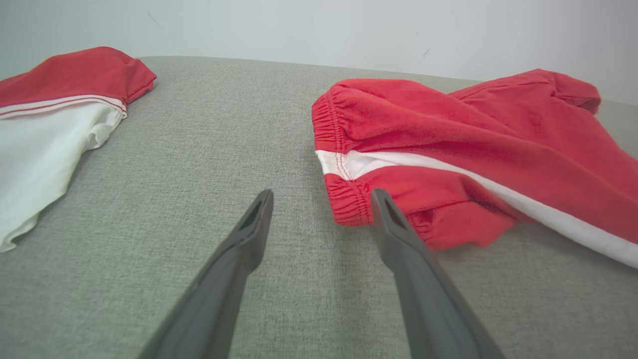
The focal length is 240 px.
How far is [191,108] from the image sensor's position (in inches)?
9.73

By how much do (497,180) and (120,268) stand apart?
0.233 m

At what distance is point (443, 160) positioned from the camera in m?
0.154

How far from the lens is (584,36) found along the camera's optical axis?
1.674 feet

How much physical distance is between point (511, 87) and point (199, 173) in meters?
0.284

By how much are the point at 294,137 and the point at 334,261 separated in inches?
4.72

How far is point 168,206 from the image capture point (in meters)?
0.163

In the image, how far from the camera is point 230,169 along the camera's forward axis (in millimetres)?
188

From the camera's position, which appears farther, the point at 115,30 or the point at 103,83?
the point at 115,30

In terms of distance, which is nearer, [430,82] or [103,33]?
[430,82]

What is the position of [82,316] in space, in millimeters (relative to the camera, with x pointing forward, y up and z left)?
(119, -65, 123)

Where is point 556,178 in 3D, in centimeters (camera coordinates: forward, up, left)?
(15.2, 0.8, -15.4)

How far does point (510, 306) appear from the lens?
0.459ft

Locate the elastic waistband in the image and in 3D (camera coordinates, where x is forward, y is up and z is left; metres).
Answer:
(349,204), at (0.134, -0.007, -0.016)

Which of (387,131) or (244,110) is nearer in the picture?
(387,131)

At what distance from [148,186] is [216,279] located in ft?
0.475

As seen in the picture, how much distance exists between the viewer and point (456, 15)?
49.8 centimetres

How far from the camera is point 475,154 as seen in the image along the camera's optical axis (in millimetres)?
155
